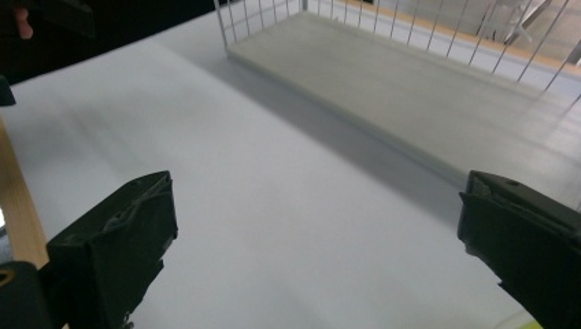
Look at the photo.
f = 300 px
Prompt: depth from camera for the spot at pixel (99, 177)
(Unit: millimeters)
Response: 282

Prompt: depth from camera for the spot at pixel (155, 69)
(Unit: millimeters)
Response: 400

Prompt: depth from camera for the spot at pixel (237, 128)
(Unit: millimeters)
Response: 311

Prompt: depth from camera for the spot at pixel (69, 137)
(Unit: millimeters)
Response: 320

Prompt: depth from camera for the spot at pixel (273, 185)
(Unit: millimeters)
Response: 258

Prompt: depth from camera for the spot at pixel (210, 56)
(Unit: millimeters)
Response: 409

